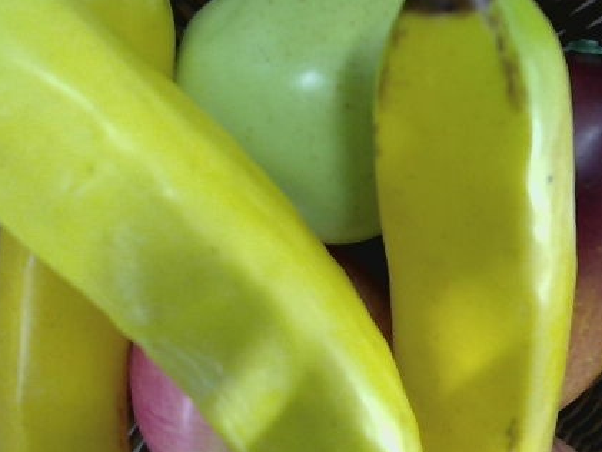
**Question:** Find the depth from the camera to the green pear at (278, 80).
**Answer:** 0.140 m

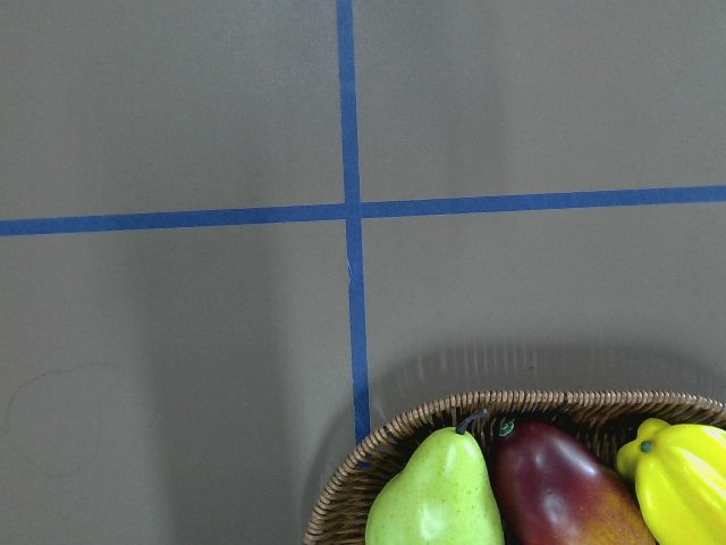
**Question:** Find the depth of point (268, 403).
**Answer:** 0.341 m

